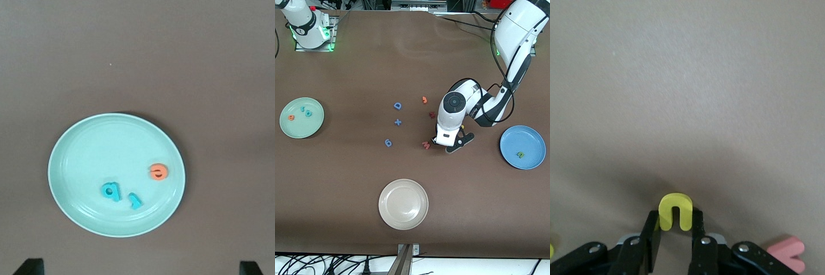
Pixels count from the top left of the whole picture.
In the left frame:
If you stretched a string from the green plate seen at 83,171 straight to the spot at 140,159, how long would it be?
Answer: Just about 9.0cm.
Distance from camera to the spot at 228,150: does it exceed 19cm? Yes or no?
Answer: Yes.
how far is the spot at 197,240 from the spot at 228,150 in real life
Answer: The distance is about 16.5cm.
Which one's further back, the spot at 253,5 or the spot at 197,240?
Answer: My answer is the spot at 197,240.
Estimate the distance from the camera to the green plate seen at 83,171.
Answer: That's 50.9cm.
